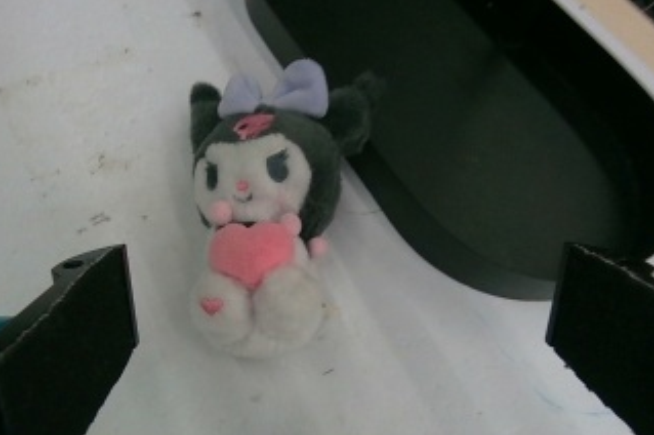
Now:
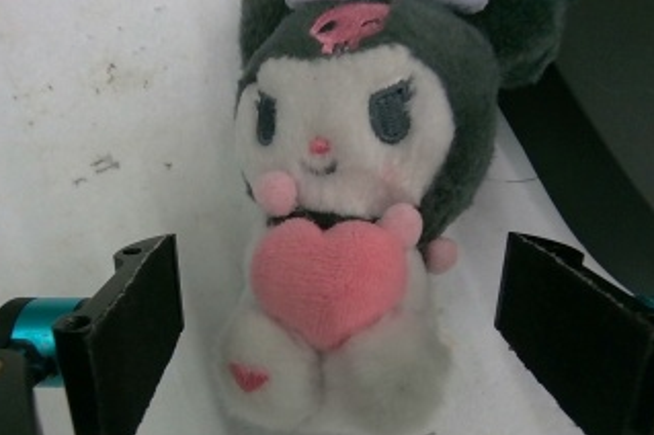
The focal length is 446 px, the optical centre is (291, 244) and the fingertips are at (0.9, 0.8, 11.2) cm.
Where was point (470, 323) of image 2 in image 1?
[348, 299]
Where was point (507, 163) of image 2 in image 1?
[360, 201]
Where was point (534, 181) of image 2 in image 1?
[379, 212]
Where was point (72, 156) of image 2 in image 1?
[75, 215]
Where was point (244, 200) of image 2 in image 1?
[197, 234]
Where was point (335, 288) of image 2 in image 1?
[255, 250]
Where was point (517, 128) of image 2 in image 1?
[367, 181]
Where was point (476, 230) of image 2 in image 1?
[347, 243]
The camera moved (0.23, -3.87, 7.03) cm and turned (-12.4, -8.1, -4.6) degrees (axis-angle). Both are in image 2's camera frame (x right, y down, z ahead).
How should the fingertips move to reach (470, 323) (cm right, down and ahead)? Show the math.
In image 1: (348, 299)
Lens distortion: small
Corrected for the turn = (348, 299) rotated by (12.4, 8.1, 4.6) degrees = (413, 209)
Disparity in y = 209 − 323 = -114 px
Pixels from centre = 209 − 244 = -35 px
Depth = (focal length × move down − pixels from centre × move ahead) ÷ disparity = (446 × (-3.87) − (-35) × 7.03) ÷ (-114) = (-1726.02 − (-246.05)) ÷ (-114) = -1479.97 ÷ (-114) = 13.0 cm
Right of the camera = (x − centre x) × depth ÷ focal length = (470 − 291) × 13.0 ÷ 446 = 5.2 cm
Down from the camera = (y − centre y) × depth ÷ focal length = (323 − 244) × 13.0 ÷ 446 = 2.3 cm
From the fingertips = (right, down, depth) − fingertips = (5.2, 2.3, 13.0) − (0.9, 0.8, 11.2) = (4.3, 1.5, 1.8) cm
Between the fingers? no
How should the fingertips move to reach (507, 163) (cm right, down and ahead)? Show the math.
In image 1: (360, 201)
Lens distortion: small
Corrected for the turn = (360, 201) rotated by (12.4, 8.1, 4.6) degrees = (439, 105)
Disparity in x = 439 − 507 = -68 px
Pixels from centre = 439 − 291 = 148 px
Depth = (focal length × move right − pixels from centre × move ahead) ÷ disparity = (446 × 0.23 − 148 × 7.03) ÷ (-68) = (102.58 − 1040.44) ÷ (-68) = -937.86 ÷ (-68) = 13.8 cm
Right of the camera = (x − centre x) × depth ÷ focal length = (507 − 291) × 13.8 ÷ 446 = 6.7 cm
Down from the camera = (y − centre y) × depth ÷ focal length = (163 − 244) × 13.8 ÷ 446 = -2.5 cm
From the fingertips = (right, down, depth) − fingertips = (6.7, -2.5, 13.8) − (0.9, 0.8, 11.2) = (5.8, -3.3, 2.6) cm
Between the fingers? no
